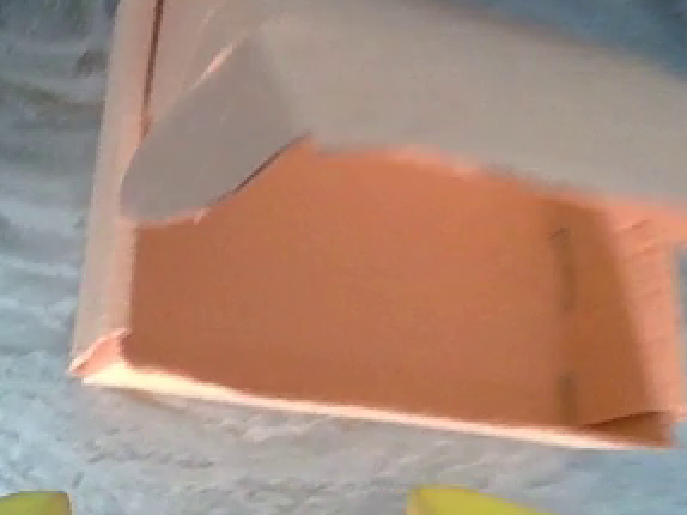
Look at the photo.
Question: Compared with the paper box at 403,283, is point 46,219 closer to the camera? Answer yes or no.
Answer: yes

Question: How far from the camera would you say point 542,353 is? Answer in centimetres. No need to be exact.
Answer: 28 centimetres

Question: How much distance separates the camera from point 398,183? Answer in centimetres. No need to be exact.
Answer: 28 centimetres

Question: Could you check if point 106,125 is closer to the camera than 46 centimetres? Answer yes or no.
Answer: yes

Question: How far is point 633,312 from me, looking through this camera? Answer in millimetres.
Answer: 267 millimetres

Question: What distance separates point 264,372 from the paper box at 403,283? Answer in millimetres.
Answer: 51 millimetres

